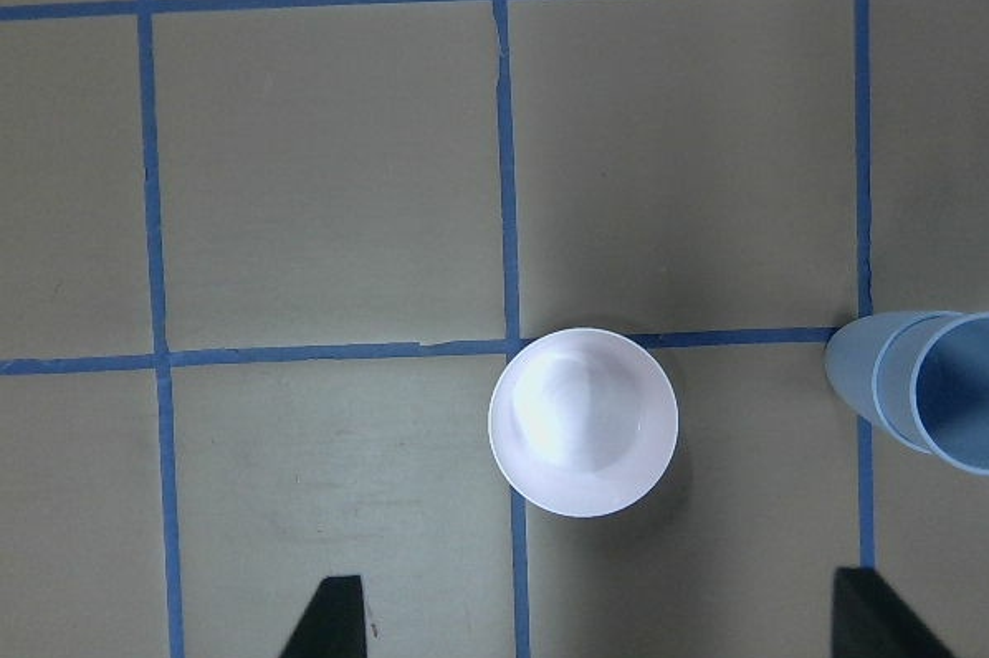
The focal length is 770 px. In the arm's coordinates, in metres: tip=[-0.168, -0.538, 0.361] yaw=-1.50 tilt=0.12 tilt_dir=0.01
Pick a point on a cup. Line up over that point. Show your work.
Cup: pixel (946, 381)
Going straight down, the gripper lands at: (553, 402)
Error right in the image: about 0.243 m
Error up in the image: about 0.014 m
Image right, in the arm's axes = (cos(yaw), sin(yaw)) = (cos(-1.50), sin(-1.50)) = (0.071, -0.997)
Image up, in the arm's axes = (-sin(yaw), cos(yaw)) = (0.997, 0.071)
Move = error right * image right + error up * image up = 0.243 * (0.071, -0.997) + 0.014 * (0.997, 0.071) = (0.031, -0.241) m
Target = tip + move = (-0.168, -0.538) + (0.031, -0.241) = (-0.137, -0.779) m
Distance to move = sqrt(0.031^2 + (-0.241)^2) = 0.243 m
Lined up to begin with (within 0.02 m)? 0.243 >= 0.02, so no
